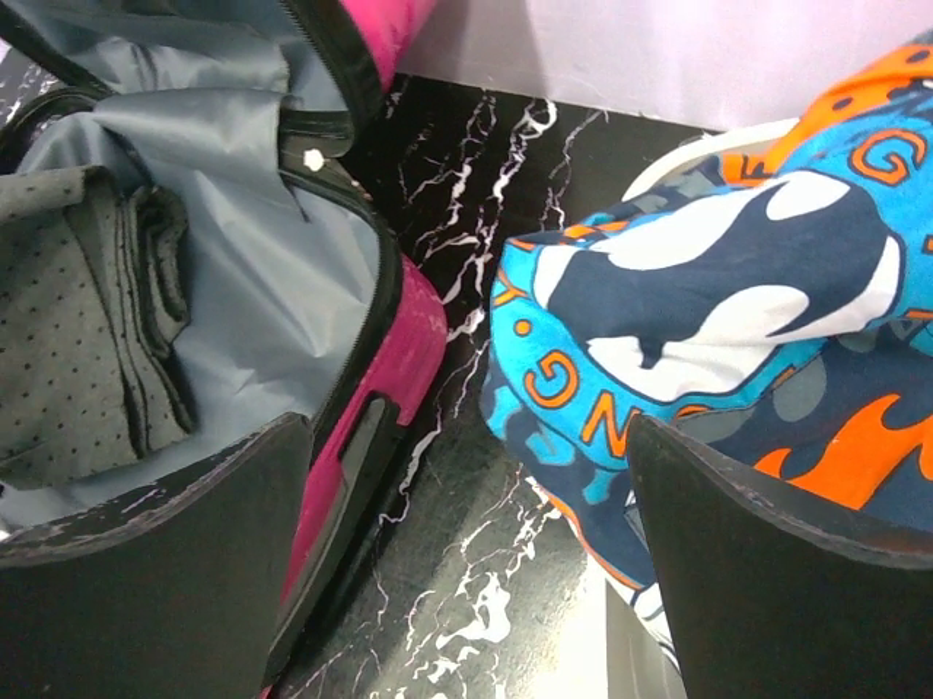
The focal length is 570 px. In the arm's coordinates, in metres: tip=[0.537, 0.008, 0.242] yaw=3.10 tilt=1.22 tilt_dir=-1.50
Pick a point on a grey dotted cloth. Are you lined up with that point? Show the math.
Grey dotted cloth: at (92, 299)
Spot straight below the gripper: (523, 466)
Error right in the picture ≈ -0.369 m
Error up in the picture ≈ 0.163 m
Picture right, in the arm's axes = (cos(yaw), sin(yaw)) = (cos(3.10), sin(3.10)) = (-0.999, 0.042)
Picture up, in the arm's axes = (-sin(yaw), cos(yaw)) = (-0.042, -0.999)
Move = error right × picture right + error up × picture up = -0.369 × (-0.999, 0.042) + 0.163 × (-0.042, -0.999) = (0.362, -0.178) m
Target = tip + move = (0.537, 0.008) + (0.362, -0.178) = (0.899, -0.170) m
Distance to move = √(0.362² + (-0.178)²) = 0.403 m
Lined up (within 0.02 m)? 0.403 ≥ 0.02, so no
